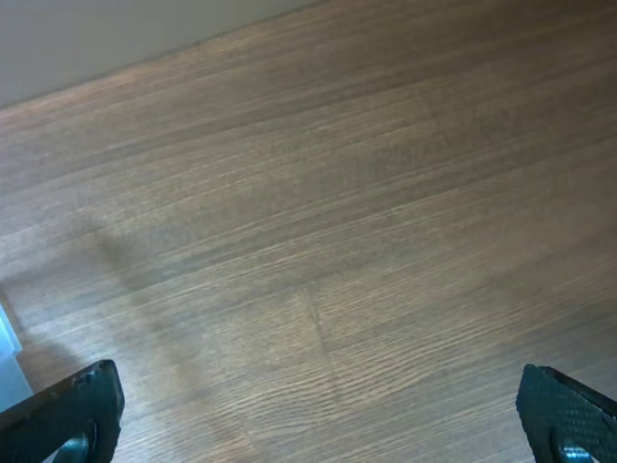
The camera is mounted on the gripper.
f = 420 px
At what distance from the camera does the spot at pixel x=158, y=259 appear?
369 millimeters

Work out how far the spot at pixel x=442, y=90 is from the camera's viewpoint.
405 millimeters

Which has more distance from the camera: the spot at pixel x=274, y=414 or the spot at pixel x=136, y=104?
the spot at pixel x=136, y=104

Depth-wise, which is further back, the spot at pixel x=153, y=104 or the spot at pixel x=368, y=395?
the spot at pixel x=153, y=104

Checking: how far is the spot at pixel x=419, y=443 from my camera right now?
304 millimeters

